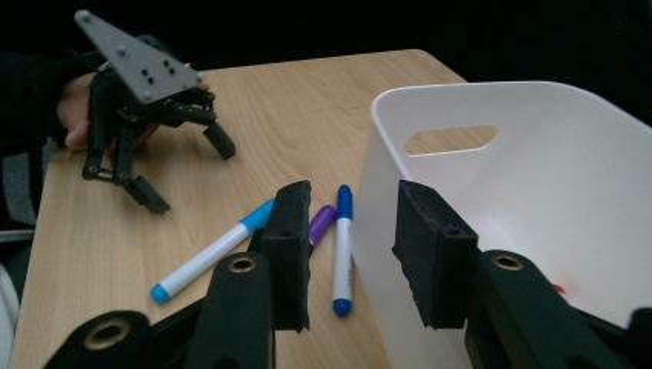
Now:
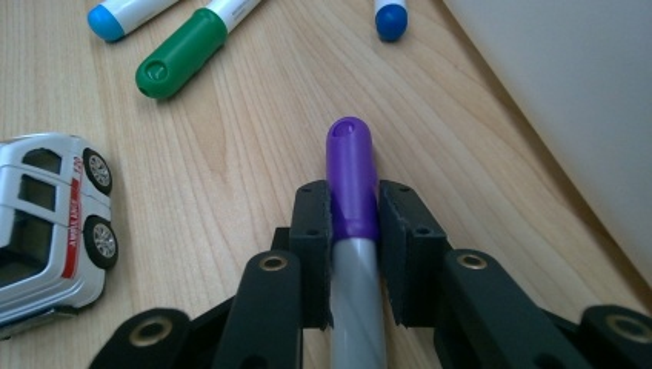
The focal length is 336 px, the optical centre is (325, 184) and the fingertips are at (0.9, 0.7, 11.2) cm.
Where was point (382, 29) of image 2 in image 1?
[336, 310]
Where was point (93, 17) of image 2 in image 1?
[153, 292]
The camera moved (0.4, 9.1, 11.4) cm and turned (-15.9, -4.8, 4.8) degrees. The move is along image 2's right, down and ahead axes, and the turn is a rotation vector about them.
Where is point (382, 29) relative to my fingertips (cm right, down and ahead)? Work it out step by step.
Same point in image 1: (336, 310)
Lens distortion: small
Corrected for the turn = (336, 310) rotated by (15.9, 4.8, -4.8) degrees = (369, 210)
Shift in y = 210 - 29 = 181 px
Pixels from centre = 210 - 184 = 26 px
Depth = (focal length * move down - pixels from centre * move ahead) / shift = (336 * 9.1 - 26 * 11.4) / 181 = (3057.6 - 296.4) / 181 = 2761.2 / 181 = 15.3 cm
Right of the camera = (x - centre x) * depth / focal length = (382 - 325) * 15.3 / 336 = 2.6 cm
Down from the camera = (y - centre y) * depth / focal length = (29 - 184) * 15.3 / 336 = -7.1 cm
Offset = (right, down, depth) - fingertips = (2.6, -7.1, 15.3) - (0.9, 0.7, 11.2) = (1.7, -7.8, 4.1) cm
Between the fingers? no
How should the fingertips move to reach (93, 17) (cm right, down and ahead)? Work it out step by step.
Same point in image 1: (153, 292)
Lens distortion: small
Corrected for the turn = (153, 292) rotated by (15.9, 4.8, -4.8) degrees = (200, 205)
Shift in y = 205 - 17 = 188 px
Pixels from centre = 205 - 184 = 21 px
Depth = (focal length * move down - pixels from centre * move ahead) / shift = (336 * 9.1 - 21 * 11.4) / 188 = (3057.6 - 239.4) / 188 = 2818.2 / 188 = 15.0 cm
Right of the camera ~ -10.5 cm
Down from the camera ~ -7.6 cm
Offset = (right, down, depth) - fingertips = (-10.5, -7.6, 15.0) - (0.9, 0.7, 11.2) = (-11.4, -8.3, 3.8) cm
Between the fingers? no
